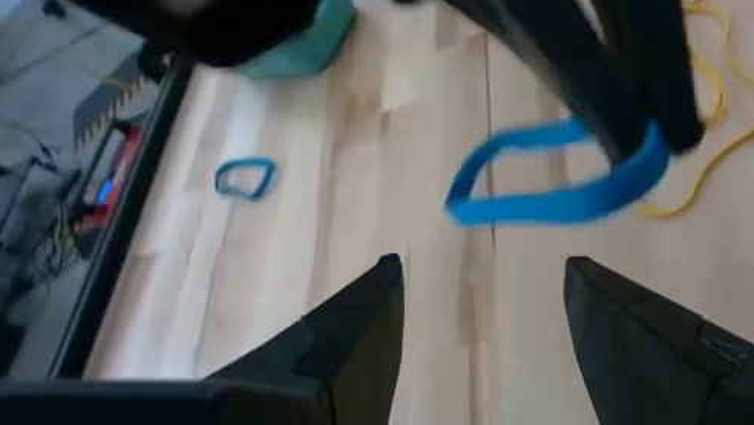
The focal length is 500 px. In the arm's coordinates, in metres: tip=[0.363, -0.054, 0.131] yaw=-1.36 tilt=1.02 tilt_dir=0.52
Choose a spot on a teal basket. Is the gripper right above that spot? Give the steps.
Teal basket: at (302, 56)
Where the gripper would land: (610, 397)
Gap right in the image ≈ -0.193 m
Gap up in the image ≈ 0.281 m
Image right, in the arm's axes = (cos(yaw), sin(yaw)) = (cos(-1.36), sin(-1.36)) = (0.209, -0.978)
Image up, in the arm's axes = (-sin(yaw), cos(yaw)) = (0.978, 0.209)
Move = gap right × image right + gap up × image up = -0.193 × (0.209, -0.978) + 0.281 × (0.978, 0.209) = (0.234, 0.247) m
Target = tip + move = (0.363, -0.054) + (0.234, 0.247) = (0.597, 0.193) m
Length of the move = √(0.234² + 0.247²) = 0.340 m
Lined up (within 0.02 m)? 0.340 ≥ 0.02, so no
